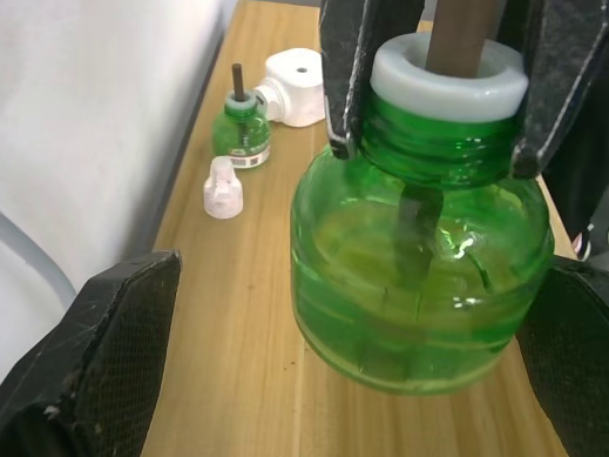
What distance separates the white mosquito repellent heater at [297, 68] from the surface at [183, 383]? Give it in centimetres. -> Approx. 25.4 cm.
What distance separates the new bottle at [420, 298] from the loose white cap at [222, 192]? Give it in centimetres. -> Approx. 24.9 cm.
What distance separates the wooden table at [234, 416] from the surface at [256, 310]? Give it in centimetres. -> Approx. 6.4 cm.
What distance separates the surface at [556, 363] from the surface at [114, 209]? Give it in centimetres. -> Approx. 26.5 cm.
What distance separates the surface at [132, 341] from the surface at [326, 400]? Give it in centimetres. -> Approx. 19.7 cm.
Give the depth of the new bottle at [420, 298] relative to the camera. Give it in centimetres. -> Approx. 7.9 cm.
